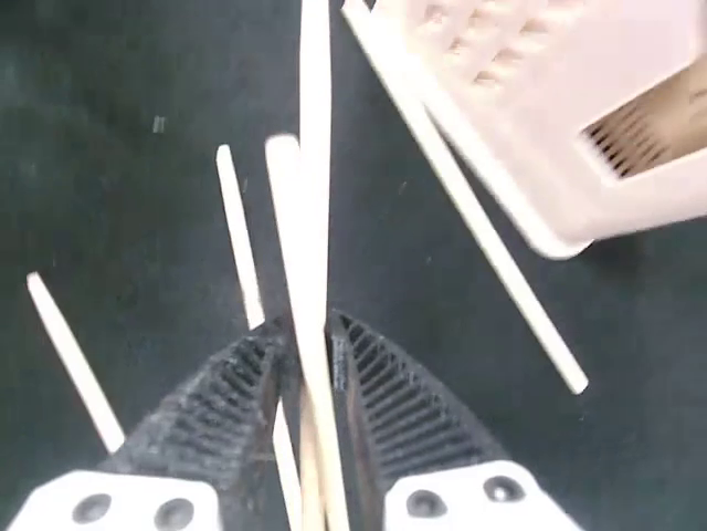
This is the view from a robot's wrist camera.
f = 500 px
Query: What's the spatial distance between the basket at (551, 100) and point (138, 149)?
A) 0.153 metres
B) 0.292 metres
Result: A
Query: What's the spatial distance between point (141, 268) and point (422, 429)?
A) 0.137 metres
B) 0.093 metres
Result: A
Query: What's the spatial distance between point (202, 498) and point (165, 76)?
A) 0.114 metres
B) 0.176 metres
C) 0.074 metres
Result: B
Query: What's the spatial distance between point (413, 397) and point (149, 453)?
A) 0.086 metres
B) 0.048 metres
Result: B
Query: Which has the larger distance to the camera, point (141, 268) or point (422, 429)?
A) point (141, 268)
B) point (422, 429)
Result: A
